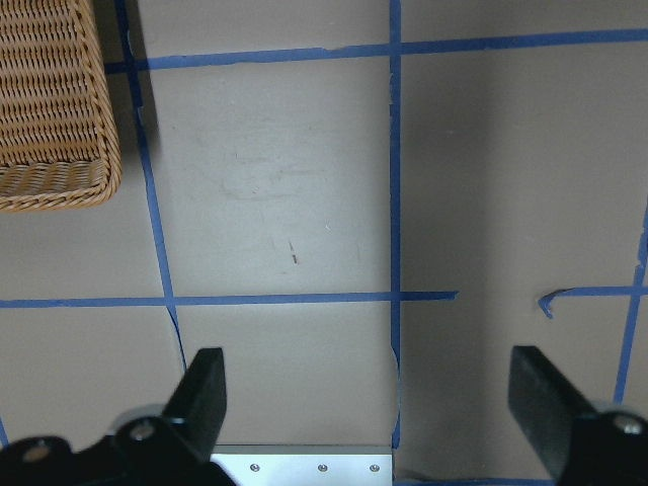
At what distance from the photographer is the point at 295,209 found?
1.508 ft

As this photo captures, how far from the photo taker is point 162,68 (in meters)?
0.431

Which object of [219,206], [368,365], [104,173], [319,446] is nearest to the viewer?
[104,173]

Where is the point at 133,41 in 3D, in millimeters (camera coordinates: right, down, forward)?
(-176, -185, 426)

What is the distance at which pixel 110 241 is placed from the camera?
481 mm

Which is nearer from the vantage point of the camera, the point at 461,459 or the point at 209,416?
the point at 209,416

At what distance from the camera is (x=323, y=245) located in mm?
468

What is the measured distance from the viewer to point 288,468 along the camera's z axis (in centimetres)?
54.0

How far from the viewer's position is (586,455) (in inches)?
3.75

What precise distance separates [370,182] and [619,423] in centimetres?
36.3

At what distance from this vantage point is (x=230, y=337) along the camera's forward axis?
50.4 centimetres

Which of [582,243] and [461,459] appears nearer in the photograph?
[582,243]

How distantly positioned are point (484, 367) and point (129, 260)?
386mm

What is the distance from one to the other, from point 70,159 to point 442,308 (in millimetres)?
392

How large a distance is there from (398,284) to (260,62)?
0.814 feet

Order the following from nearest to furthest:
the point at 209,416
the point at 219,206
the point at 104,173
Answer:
the point at 209,416 < the point at 104,173 < the point at 219,206

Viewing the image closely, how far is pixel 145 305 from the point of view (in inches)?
19.66

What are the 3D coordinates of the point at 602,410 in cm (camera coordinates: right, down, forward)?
(6.0, 3.6, 10.2)

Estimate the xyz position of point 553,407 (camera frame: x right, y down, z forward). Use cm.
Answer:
(5.4, 3.9, 11.1)

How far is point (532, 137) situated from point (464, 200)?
8.2cm

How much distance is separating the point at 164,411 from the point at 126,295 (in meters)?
0.429

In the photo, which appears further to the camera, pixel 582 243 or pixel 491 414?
pixel 491 414

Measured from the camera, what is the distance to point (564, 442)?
4.14 inches
